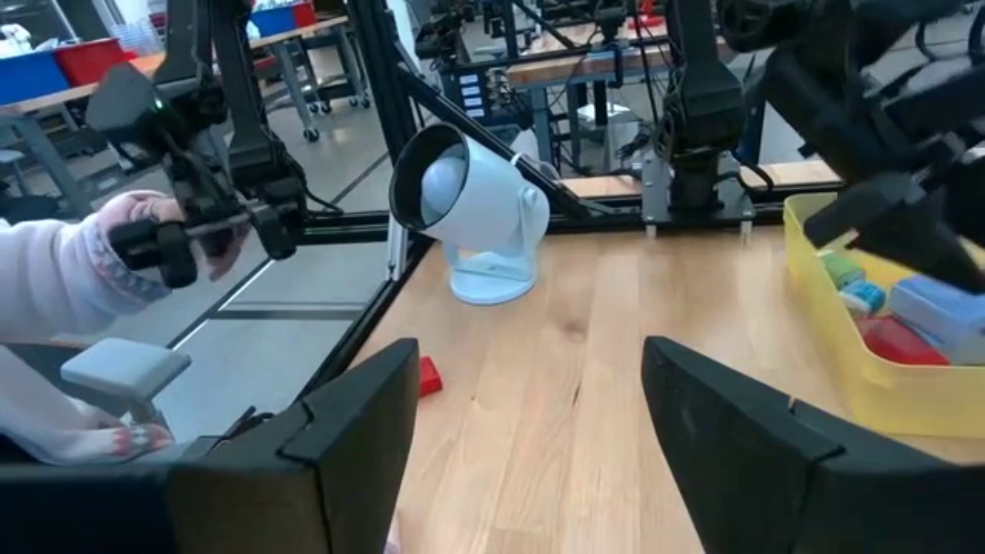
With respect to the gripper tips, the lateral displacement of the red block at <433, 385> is 0.06m to the left.
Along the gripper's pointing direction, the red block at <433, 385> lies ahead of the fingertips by 0.29m.
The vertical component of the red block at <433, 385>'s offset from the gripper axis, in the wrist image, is 0.19m down.
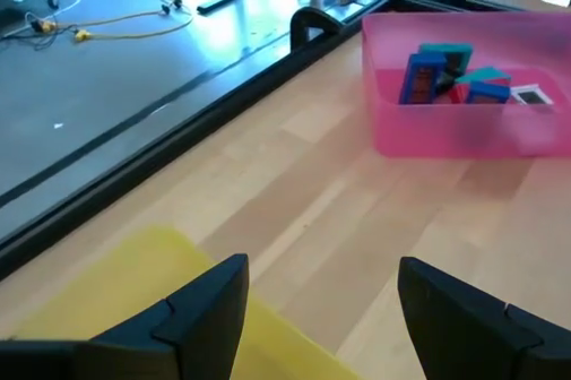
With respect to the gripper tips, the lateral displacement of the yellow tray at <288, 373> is 0.01m to the left.
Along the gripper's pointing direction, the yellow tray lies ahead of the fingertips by 0.09m.
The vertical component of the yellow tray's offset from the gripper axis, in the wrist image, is 0.13m down.
